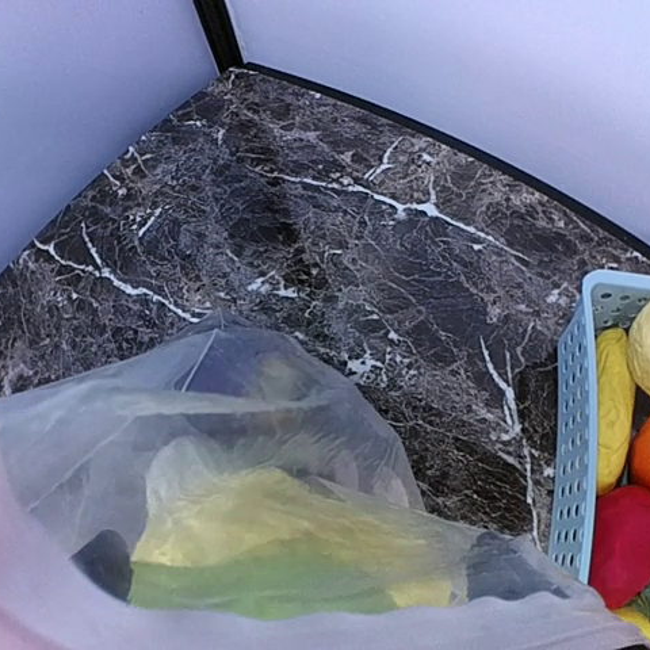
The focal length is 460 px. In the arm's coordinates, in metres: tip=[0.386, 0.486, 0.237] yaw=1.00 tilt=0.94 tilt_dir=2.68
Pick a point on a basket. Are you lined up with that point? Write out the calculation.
Basket: at (615, 297)
Going straight down, the gripper lands at: (352, 554)
Gap right in the picture ≈ 0.189 m
Gap up in the picture ≈ 0.138 m
Picture right, in the arm's axes = (cos(yaw), sin(yaw)) = (cos(1.00), sin(1.00)) = (0.540, 0.841)
Picture up, in the arm's axes = (-sin(yaw), cos(yaw)) = (-0.841, 0.540)
Move = gap right × picture right + gap up × picture up = 0.189 × (0.540, 0.841) + 0.138 × (-0.841, 0.540) = (-0.014, 0.233) m
Target = tip + move = (0.386, 0.486) + (-0.014, 0.233) = (0.372, 0.719) m
Distance to move = √((-0.014)² + 0.233²) = 0.233 m
Lined up (within 0.02 m)? 0.233 ≥ 0.02, so no
